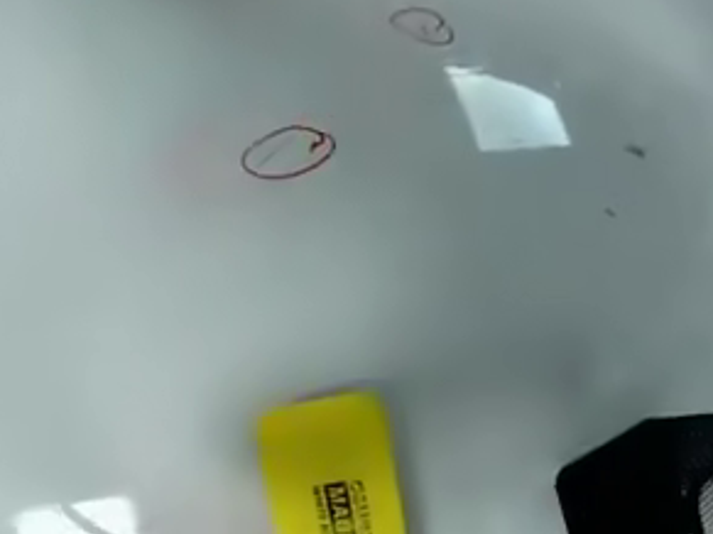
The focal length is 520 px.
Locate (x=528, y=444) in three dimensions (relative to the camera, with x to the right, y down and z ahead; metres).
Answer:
(0.080, 0.077, 0.216)

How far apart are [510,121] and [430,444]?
0.578ft

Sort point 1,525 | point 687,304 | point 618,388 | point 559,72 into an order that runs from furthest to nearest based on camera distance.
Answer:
1. point 559,72
2. point 687,304
3. point 618,388
4. point 1,525

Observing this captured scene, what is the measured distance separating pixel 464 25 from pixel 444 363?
20.7cm

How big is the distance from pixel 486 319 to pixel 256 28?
0.201 meters

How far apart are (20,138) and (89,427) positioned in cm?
16.4

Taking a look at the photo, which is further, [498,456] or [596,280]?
[596,280]

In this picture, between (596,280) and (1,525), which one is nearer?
(1,525)

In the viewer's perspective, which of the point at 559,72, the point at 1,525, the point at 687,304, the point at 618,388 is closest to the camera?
the point at 1,525

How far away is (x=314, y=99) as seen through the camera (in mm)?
259

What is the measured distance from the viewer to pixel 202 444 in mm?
198

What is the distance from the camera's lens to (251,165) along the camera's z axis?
0.242 metres

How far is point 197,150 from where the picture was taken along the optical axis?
0.792 feet

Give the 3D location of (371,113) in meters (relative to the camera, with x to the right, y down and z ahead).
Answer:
(0.009, -0.079, 0.260)

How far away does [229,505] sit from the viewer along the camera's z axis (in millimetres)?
192

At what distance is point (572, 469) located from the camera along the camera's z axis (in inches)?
8.43

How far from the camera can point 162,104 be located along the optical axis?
0.248 meters

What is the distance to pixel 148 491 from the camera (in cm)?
18.8

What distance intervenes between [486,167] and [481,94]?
0.049 meters

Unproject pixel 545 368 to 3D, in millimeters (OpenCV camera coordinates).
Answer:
(90, 45, 229)

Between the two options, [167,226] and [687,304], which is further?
[687,304]

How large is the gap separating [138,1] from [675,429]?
38.8 centimetres

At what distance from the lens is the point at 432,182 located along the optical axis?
0.251 metres
